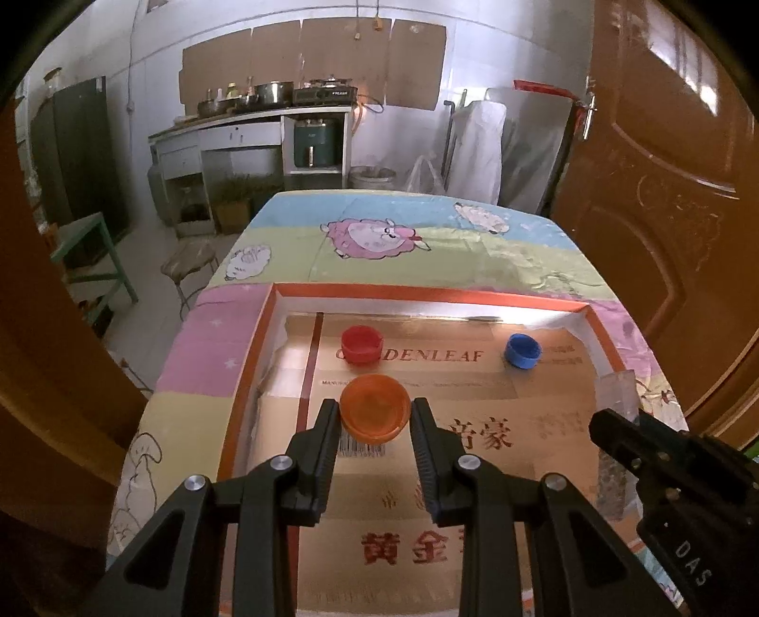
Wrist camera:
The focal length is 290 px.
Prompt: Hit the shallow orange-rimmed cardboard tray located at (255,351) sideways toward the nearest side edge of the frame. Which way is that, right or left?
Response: left

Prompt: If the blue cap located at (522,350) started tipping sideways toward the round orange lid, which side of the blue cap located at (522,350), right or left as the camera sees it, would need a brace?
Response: left

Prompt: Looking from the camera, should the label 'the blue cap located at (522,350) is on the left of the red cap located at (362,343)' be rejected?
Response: yes

